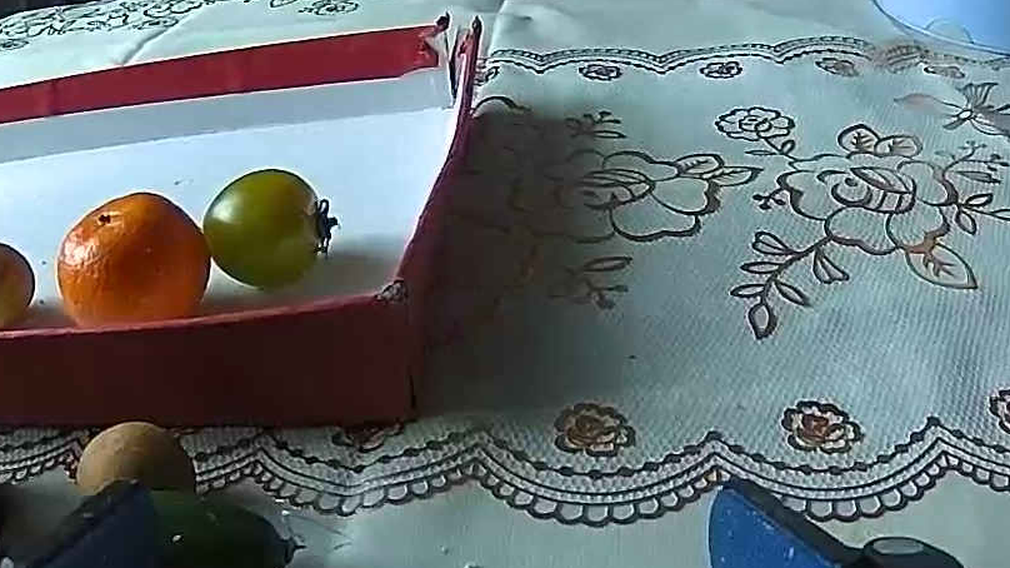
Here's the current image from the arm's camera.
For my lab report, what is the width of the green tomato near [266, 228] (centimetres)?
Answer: Approximately 3.5 cm.
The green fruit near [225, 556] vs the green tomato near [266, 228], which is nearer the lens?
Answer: That's the green fruit.
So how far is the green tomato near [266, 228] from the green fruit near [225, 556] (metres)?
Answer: Roughly 0.116 m.
